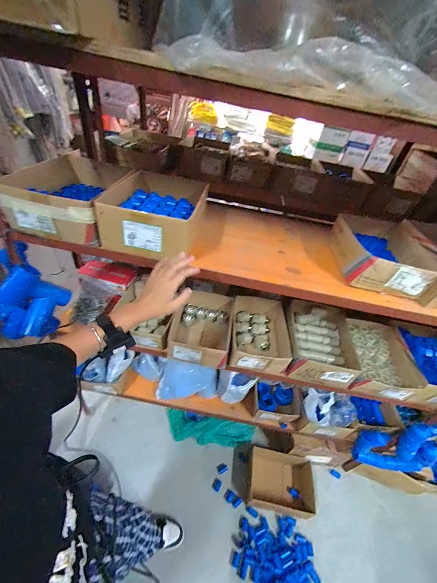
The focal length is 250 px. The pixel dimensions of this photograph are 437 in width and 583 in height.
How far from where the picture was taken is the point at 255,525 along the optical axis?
108.9cm

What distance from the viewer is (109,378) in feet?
3.500

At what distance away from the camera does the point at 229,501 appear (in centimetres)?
115.6

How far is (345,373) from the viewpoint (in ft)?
2.646

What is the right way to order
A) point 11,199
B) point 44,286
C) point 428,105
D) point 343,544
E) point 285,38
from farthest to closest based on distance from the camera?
point 343,544 → point 44,286 → point 11,199 → point 285,38 → point 428,105

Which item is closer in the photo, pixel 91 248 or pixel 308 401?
pixel 91 248

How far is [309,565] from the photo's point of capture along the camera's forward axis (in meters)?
1.019

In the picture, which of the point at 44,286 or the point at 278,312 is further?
the point at 278,312

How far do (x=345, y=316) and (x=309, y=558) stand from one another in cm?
102.5

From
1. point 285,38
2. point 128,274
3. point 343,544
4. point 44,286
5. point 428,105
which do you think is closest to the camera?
point 428,105

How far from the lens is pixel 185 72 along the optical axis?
0.354 meters

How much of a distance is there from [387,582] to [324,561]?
0.248 metres

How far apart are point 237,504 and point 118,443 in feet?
2.156

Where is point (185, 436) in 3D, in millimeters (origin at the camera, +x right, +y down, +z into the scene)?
(-172, 758, 1291)

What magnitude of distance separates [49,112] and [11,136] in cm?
22.5

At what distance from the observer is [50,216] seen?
56.5 centimetres

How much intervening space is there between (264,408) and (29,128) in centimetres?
180.7

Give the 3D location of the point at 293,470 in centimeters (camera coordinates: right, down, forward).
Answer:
(38.6, 92.1, 126.5)

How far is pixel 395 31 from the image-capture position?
357 mm

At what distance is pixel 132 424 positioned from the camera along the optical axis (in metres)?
1.345

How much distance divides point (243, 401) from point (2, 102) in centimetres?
166.7

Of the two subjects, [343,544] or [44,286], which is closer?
[44,286]

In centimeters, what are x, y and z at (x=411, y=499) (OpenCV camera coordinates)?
(96.5, 103.7, 122.6)
